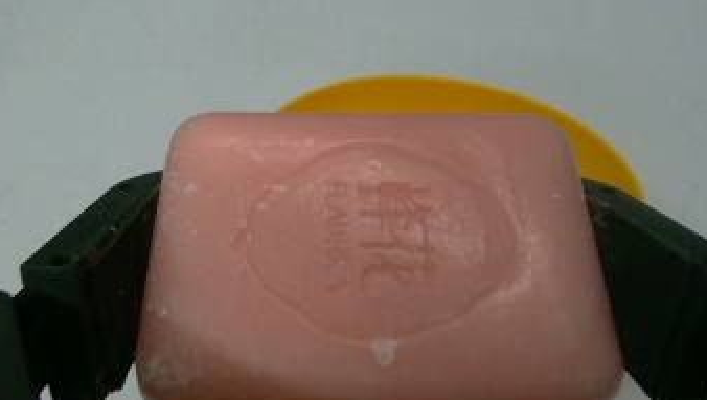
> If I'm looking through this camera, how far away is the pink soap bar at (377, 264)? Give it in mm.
73 millimeters
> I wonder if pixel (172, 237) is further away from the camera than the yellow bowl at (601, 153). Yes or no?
No
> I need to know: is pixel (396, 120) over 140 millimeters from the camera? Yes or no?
No
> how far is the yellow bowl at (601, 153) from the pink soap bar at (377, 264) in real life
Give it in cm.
10.9 centimeters
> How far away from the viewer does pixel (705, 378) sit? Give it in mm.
71 millimeters
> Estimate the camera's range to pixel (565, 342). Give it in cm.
7.2 centimeters
